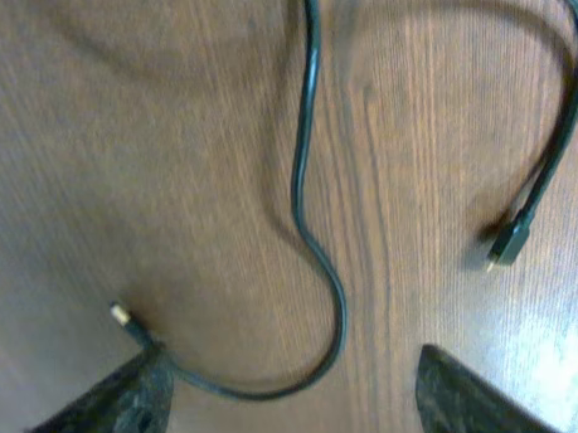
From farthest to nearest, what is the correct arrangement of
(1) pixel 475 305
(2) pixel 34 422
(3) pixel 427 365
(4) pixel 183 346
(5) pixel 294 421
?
(2) pixel 34 422, (5) pixel 294 421, (4) pixel 183 346, (1) pixel 475 305, (3) pixel 427 365

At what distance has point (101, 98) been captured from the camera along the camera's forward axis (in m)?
0.203

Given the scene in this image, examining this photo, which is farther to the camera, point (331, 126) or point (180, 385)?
point (180, 385)

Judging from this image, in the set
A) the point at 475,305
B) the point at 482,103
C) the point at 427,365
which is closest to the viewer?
the point at 427,365

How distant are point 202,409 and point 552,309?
0.242 metres

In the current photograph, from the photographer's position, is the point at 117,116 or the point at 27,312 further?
the point at 27,312

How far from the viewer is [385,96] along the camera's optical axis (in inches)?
7.35

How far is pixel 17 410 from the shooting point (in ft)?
1.074

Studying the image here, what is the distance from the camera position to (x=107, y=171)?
0.221m

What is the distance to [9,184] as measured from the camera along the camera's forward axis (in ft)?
0.762

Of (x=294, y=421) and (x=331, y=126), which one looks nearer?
(x=331, y=126)

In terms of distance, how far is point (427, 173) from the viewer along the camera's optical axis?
0.201 m

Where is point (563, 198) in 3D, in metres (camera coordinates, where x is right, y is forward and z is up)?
(0.136, 0.198, 0.009)

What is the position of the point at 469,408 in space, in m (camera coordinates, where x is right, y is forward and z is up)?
(0.029, 0.066, -0.031)

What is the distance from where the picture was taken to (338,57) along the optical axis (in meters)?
0.182

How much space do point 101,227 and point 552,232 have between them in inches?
9.70

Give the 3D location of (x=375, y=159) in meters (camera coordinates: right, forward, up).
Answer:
(0.043, 0.201, 0.028)

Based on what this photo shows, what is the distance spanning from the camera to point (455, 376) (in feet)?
0.242

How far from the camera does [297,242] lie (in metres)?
0.227

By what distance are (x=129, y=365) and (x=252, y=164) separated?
0.141 metres

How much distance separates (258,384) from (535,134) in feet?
0.741

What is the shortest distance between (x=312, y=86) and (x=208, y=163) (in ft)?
0.220

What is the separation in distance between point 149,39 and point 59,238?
13.2cm
